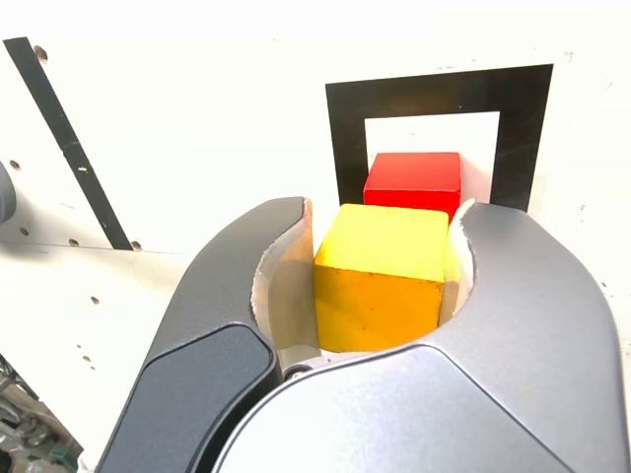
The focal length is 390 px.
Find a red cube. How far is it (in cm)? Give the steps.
Position in the image: (404, 179)
Opposite edges: (365, 187), (459, 187)
Size in pixels = 459 − 365 = 94 px
Real size ≈ 3.8 cm
Distance from the camera = focal length × real size / size in pixels = 390 × 3.8 / 94 = 15.8 cm
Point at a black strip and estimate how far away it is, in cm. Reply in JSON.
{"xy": [21, 51], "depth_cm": 22.5}
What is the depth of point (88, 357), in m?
0.423
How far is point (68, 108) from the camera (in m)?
0.238
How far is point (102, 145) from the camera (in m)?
0.247
